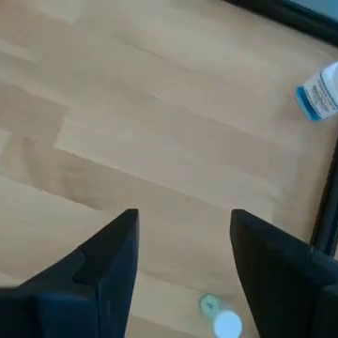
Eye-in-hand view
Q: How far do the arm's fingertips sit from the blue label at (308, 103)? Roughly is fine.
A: 0.31 meters
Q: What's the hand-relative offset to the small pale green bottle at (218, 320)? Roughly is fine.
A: right: 0.04 meters, down: 0.17 meters, forward: 0.11 meters
